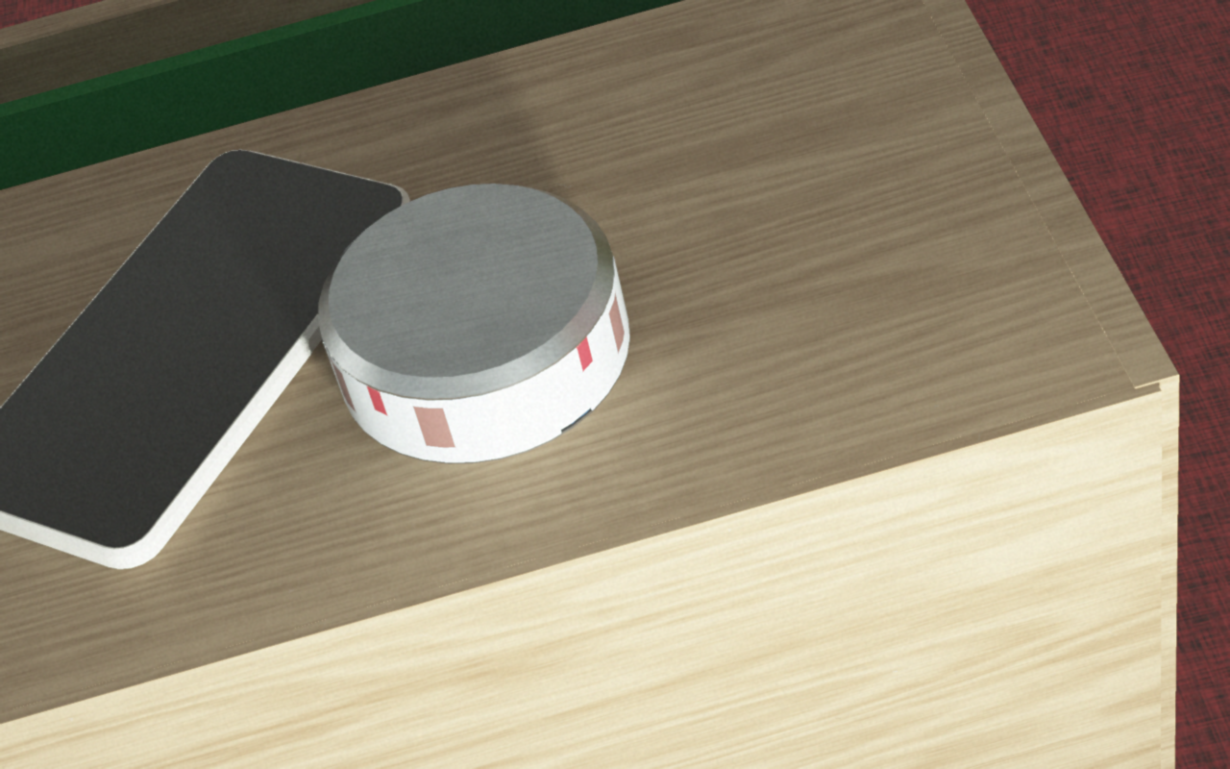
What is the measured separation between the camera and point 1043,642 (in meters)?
0.706

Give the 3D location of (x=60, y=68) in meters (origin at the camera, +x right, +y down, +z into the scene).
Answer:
(-0.205, -0.116, 0.874)

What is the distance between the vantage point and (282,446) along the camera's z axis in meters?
0.679

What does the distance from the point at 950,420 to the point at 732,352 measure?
68 mm

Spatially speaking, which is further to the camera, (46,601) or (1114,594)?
(1114,594)

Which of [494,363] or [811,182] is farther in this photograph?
[811,182]

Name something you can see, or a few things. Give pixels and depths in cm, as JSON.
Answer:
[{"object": "phone", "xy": [178, 357], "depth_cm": 69.9}]

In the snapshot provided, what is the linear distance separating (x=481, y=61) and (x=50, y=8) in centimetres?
283.9

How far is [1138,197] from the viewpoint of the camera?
9.300 ft

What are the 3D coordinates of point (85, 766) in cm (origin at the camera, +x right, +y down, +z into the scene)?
(-14.4, 10.4, 64.5)

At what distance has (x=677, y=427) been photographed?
2.161ft

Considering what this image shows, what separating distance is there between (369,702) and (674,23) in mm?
259

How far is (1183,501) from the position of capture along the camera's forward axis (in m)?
2.511

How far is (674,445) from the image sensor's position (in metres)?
0.654

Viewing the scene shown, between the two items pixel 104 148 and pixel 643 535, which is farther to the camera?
pixel 104 148

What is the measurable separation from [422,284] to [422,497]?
0.060 meters

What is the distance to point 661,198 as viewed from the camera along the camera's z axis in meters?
0.725

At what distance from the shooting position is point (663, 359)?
0.678 metres
